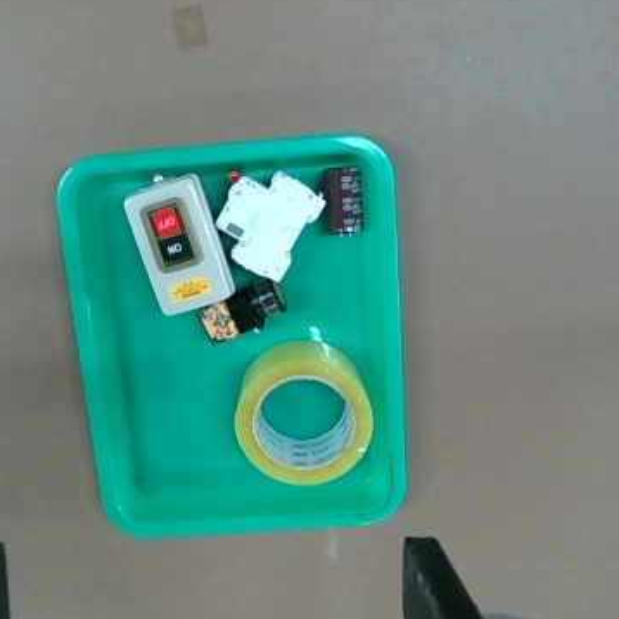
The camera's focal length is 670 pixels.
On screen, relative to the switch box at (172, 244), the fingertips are lower.
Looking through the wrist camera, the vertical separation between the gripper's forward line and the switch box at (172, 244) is 7.3 cm up.
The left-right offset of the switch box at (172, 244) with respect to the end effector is 5.0 cm to the left.
